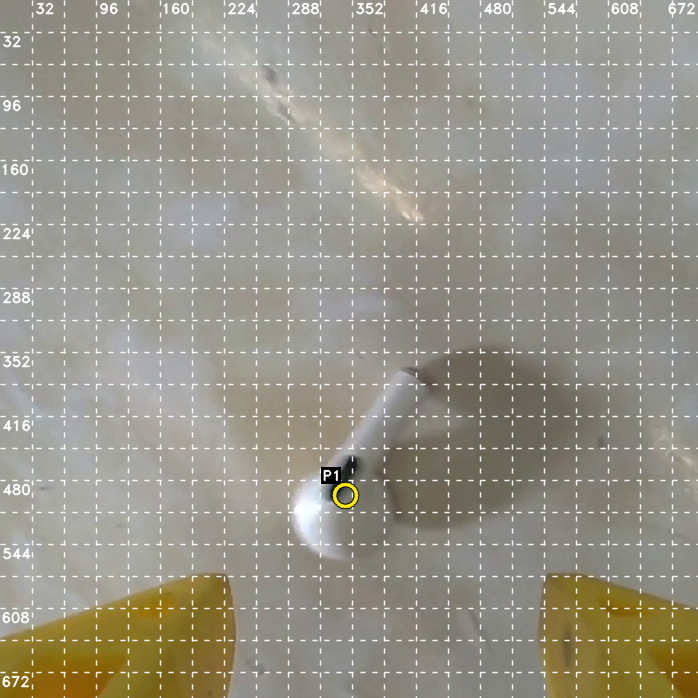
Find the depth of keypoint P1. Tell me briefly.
I'd say 116 millimetres.

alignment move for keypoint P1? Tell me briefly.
Translate 7 millimetres to the left and 0 millimetres up.

